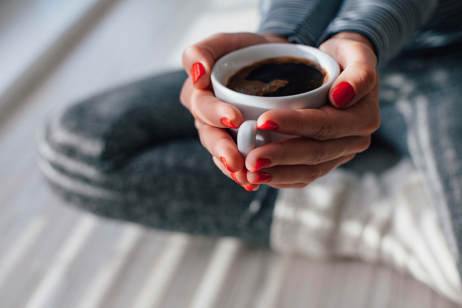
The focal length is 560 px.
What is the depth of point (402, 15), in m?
0.430
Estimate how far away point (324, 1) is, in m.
0.470
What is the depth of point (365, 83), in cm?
35.2
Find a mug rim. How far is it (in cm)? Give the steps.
Position in the image: (274, 98)
Opposite edges: (210, 76), (339, 68)
Apparent size = √((339 - 210)² + (76 - 68)²) = 129 px
Real size ≈ 8.5 cm
Distance from the camera = focal length · real size / apparent size = 560 · 8.5 / 129 = 36.9 cm
